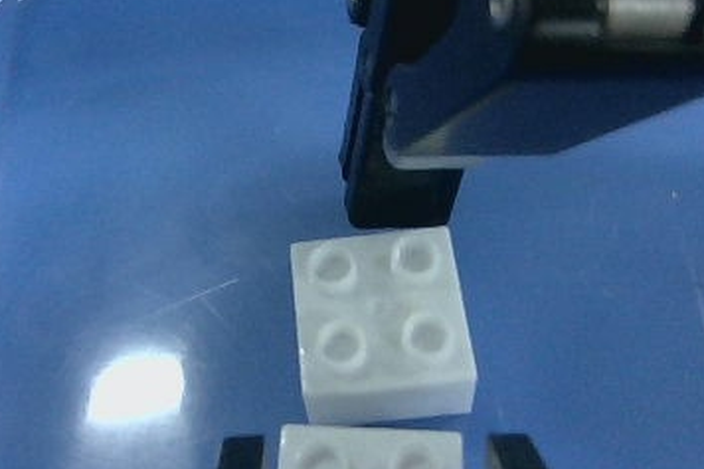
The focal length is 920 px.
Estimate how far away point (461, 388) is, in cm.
16.9
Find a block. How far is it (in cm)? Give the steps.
Pixel: (378, 307)
Opposite edges: (296, 335), (466, 318)
Size in pixels = √((466 − 296)² + (335 − 318)²) = 171 px
Actual size ≈ 3.2 cm
Distance = focal length × actual size / size in pixels = 920 × 3.2 / 171 = 17.2 cm
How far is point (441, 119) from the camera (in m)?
0.12
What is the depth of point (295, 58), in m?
0.24
